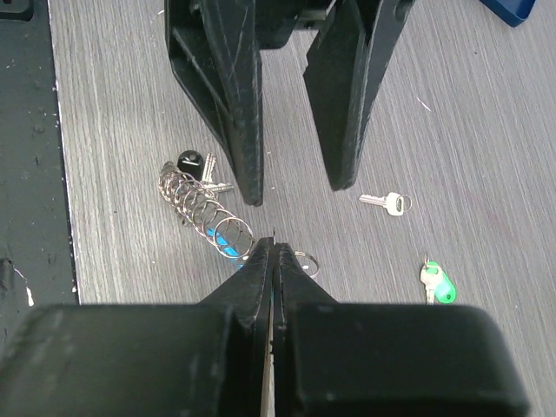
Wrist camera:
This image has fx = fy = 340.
Query: Is the point at 115,38 more distant from the camera than 0.4 metres?
[A] Yes [B] No
Result: B
Query: How far into the scene is the point at 120,286, counting from the camera?
[A] 0.557 metres [B] 1.153 metres [C] 2.386 metres [D] 0.269 metres
Result: D
Query: What is the distance between the camera and the point at 408,199?
[A] 0.189 metres [B] 0.362 metres [C] 0.098 metres
Result: B
Query: Need depth of the point at 498,80 from the camera.
[A] 0.434 metres [B] 0.249 metres
Result: A
